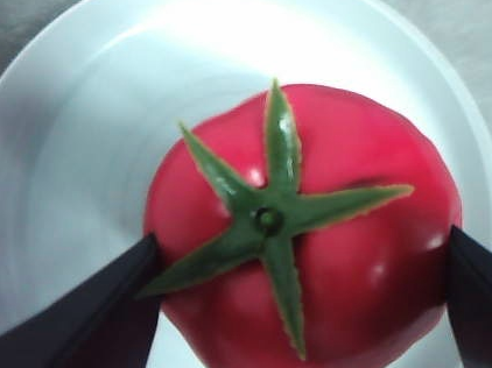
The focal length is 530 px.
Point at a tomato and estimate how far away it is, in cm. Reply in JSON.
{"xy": [302, 212], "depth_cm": 9.6}
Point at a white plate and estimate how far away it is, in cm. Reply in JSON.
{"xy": [177, 41], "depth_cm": 21.0}
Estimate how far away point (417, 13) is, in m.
0.237
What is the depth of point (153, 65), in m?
0.206
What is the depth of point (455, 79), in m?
0.212
